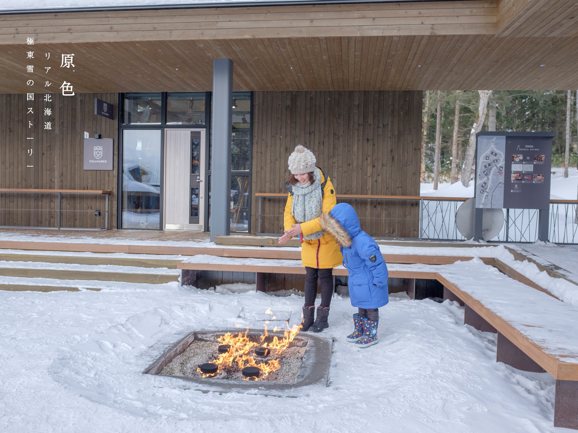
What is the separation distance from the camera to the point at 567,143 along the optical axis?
75.5ft

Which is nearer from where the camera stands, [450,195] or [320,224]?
[320,224]

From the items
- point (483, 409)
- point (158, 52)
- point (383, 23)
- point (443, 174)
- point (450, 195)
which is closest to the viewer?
point (483, 409)

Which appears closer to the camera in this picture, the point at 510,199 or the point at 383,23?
the point at 383,23

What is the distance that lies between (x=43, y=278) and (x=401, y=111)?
6.32 metres

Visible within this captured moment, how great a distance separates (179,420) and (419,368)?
1511 millimetres

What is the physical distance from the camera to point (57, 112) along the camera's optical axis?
9.25m

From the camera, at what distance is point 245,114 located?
8719mm

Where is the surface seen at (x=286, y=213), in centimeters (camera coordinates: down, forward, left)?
(-3, 380, 2)

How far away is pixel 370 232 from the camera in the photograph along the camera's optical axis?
333 inches

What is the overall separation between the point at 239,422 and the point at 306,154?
2.07 metres

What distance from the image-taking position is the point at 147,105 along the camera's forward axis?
898 centimetres

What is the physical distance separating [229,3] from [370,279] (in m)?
3.81

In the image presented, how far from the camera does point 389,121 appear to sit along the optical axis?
8.32m

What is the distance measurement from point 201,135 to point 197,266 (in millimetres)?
4108

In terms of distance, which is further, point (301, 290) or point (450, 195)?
point (450, 195)

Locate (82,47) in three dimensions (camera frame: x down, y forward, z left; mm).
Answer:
(-2258, 6092, 2764)

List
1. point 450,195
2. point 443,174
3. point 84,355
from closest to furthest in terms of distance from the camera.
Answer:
point 84,355, point 450,195, point 443,174

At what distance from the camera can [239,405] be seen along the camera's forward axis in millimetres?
2407

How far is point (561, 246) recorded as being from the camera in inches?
266

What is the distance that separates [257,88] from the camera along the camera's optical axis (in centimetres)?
823

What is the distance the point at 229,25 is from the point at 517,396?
488 centimetres

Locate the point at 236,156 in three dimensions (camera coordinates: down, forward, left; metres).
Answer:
(-1.16, 8.78, 1.02)
